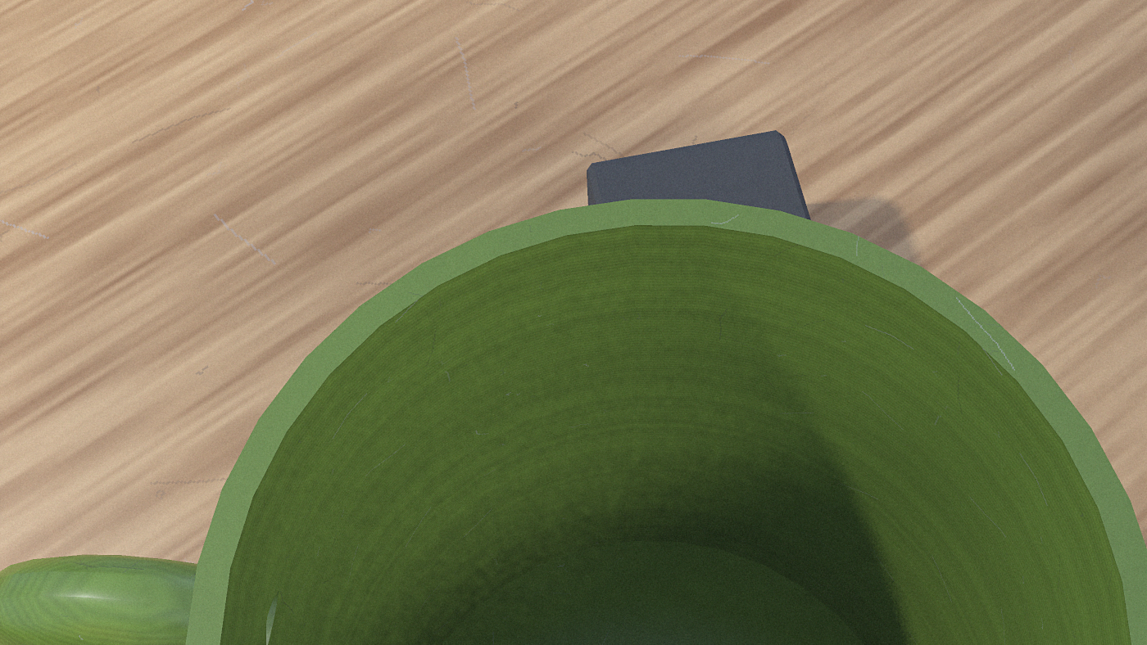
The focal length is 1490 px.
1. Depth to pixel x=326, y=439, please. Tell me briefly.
About 14.6 cm from the camera.
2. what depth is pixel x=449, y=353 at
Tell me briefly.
Its depth is about 15.6 cm.
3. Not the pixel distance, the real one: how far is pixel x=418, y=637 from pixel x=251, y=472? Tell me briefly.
I'd say 8.2 cm.
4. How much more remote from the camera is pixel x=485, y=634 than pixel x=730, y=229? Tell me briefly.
Around 8.0 cm deeper.
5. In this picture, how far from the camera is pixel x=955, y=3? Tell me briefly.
Its depth is about 28.1 cm.
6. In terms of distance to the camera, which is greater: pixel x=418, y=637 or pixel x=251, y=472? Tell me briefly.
Pixel x=418, y=637 is the more distant one.
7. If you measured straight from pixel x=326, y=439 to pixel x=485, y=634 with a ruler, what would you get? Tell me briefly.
Somewhere around 8.7 cm.
